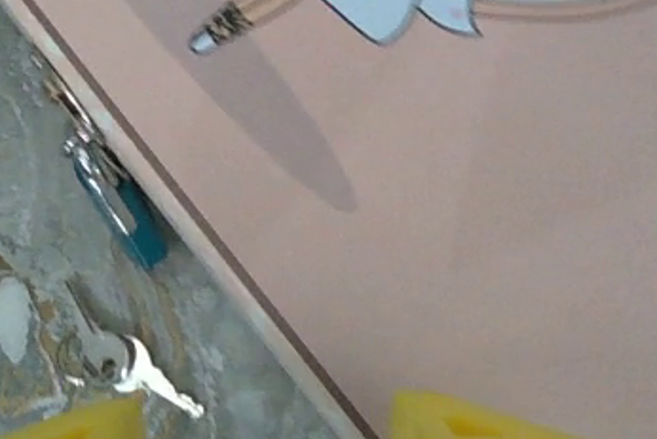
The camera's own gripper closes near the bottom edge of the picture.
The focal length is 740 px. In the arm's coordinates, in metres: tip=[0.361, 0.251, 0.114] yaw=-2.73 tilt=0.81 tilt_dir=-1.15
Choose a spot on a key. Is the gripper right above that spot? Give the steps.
Key: at (147, 384)
Going straight down, the gripper lands at: (271, 434)
Offset right in the image ≈ -0.031 m
Offset up in the image ≈ 0.012 m
Image right, in the arm's axes = (cos(yaw), sin(yaw)) = (cos(-2.73), sin(-2.73)) = (-0.916, -0.400)
Image up, in the arm's axes = (-sin(yaw), cos(yaw)) = (0.400, -0.916)
Move = offset right × image right + offset up × image up = -0.031 × (-0.916, -0.400) + 0.012 × (0.400, -0.916) = (0.033, 0.001) m
New position = tip + move = (0.361, 0.251) + (0.033, 0.001) = (0.394, 0.252) m
Length of the move = √(0.033² + 0.001²) = 0.033 m
Lined up (within 0.02 m)? 0.033 ≥ 0.02, so no
